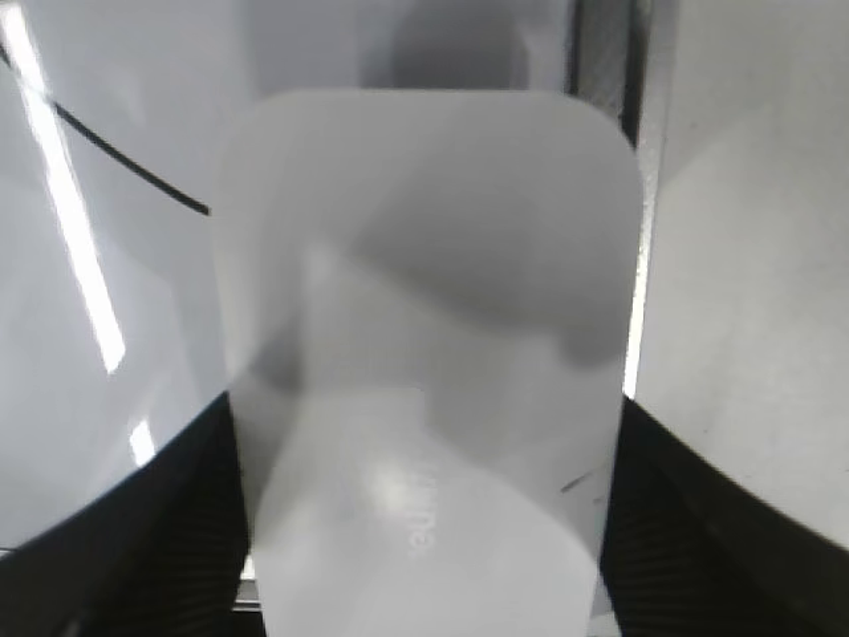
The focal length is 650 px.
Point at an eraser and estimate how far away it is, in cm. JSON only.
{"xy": [425, 347], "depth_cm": 9.3}
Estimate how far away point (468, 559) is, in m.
0.106
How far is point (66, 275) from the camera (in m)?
0.151
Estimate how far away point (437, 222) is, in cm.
8.7
